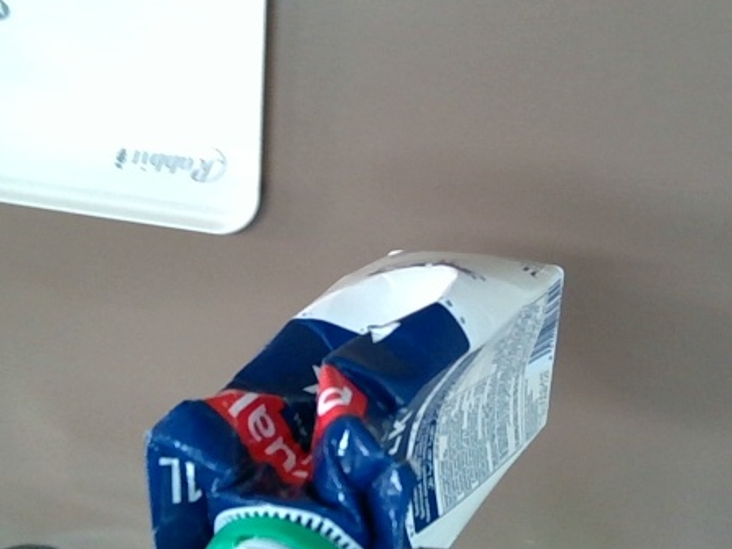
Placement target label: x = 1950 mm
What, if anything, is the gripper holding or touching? No gripper is clearly visible, so no contact with an object can be confirmed.
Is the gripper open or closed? It cannot be determined from this view.
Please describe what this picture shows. A crumpled blue, white and red carton with a green cap is seen on a plain brown surface, with part of a white, round-cornered object bearing printed lettering at the upper left.
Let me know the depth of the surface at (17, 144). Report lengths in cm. ~49.5 centimeters
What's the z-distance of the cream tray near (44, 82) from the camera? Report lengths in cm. ~47.2 centimeters
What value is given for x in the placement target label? 1950 mm
